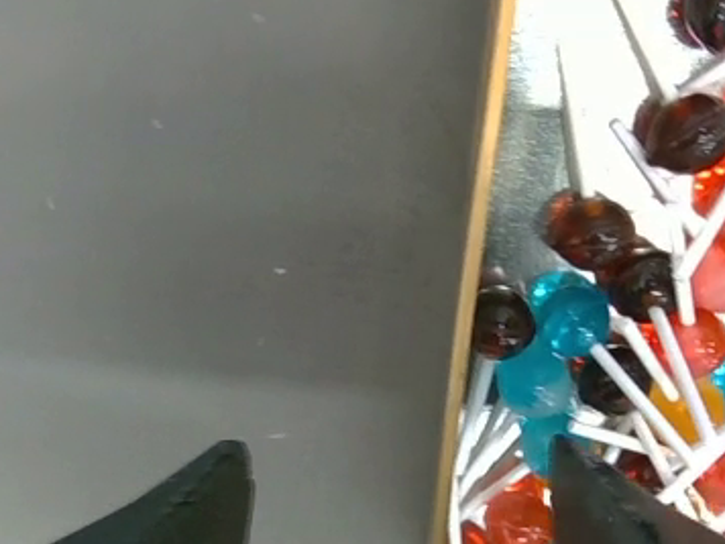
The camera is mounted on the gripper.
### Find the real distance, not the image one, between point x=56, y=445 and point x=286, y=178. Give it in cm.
8.2 centimeters.

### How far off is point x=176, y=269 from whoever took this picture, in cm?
16.8 centimeters.

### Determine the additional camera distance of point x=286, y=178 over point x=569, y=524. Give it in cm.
3.5 centimeters.

